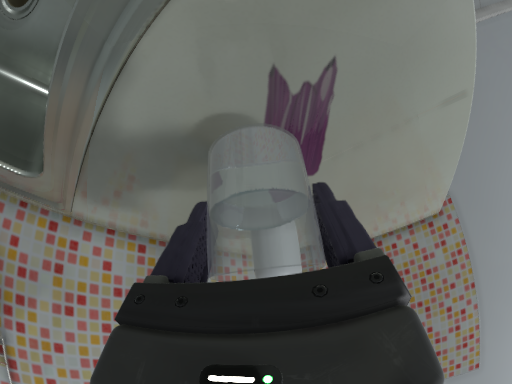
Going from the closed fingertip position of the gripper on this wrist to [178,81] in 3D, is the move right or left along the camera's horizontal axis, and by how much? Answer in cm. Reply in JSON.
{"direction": "left", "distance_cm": 5.8}

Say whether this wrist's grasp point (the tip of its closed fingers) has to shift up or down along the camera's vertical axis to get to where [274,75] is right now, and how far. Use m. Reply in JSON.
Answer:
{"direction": "up", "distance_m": 0.093}

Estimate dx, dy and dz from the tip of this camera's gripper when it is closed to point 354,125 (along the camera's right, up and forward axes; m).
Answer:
(0.089, 0.076, 0.030)

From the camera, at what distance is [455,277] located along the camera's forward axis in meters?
0.434

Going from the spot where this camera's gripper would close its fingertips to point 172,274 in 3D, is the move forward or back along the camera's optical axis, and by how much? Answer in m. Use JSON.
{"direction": "back", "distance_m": 0.066}

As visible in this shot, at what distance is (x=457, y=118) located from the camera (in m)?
0.165

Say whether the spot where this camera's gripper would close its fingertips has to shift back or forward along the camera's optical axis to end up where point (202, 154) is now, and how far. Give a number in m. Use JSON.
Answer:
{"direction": "forward", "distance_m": 0.052}

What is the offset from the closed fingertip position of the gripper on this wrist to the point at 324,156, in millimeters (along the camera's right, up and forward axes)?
(71, 51, 73)

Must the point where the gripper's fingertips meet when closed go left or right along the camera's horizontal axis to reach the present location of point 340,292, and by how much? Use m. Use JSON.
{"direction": "right", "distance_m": 0.019}

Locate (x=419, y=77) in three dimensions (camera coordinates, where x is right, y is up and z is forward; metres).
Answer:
(0.139, 0.098, 0.127)

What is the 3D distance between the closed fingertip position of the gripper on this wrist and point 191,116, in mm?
93

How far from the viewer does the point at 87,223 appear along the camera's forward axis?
1.085 feet

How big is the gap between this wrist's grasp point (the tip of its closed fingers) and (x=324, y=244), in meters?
0.053

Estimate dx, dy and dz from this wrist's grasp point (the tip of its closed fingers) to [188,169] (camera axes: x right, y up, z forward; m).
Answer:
(-0.078, 0.037, 0.072)

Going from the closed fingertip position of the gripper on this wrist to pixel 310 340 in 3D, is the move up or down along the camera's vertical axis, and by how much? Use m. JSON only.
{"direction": "down", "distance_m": 0.023}

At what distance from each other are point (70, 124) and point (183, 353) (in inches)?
8.29

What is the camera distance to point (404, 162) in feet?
0.815

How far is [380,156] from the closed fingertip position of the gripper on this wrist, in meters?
0.178

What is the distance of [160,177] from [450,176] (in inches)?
19.86

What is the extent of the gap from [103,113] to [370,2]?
20.9 centimetres
